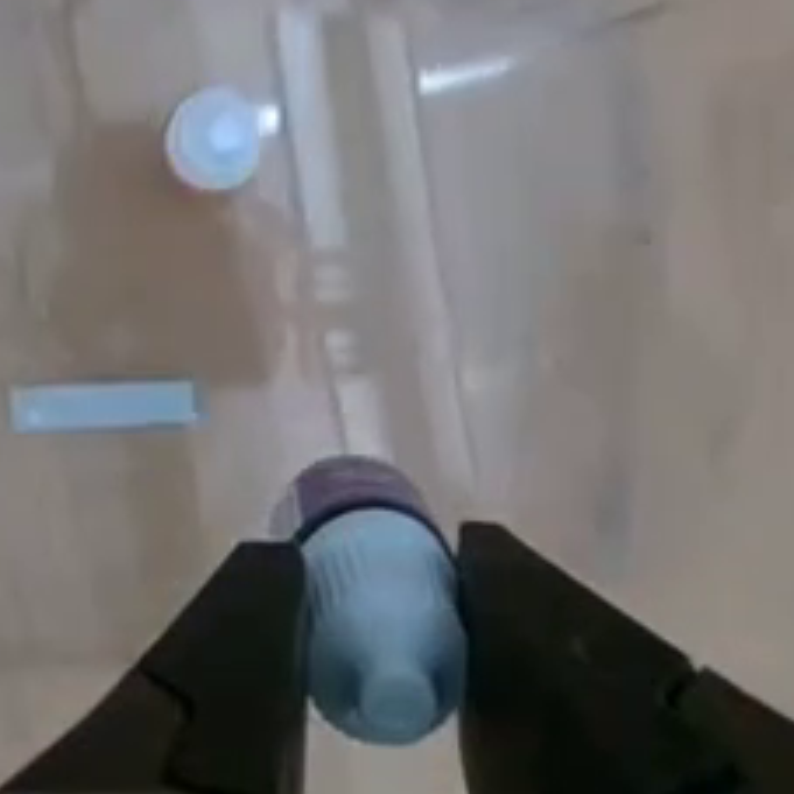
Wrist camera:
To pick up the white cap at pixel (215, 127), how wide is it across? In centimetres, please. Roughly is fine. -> 2 centimetres.
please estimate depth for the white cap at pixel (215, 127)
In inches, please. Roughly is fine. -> 9 inches.
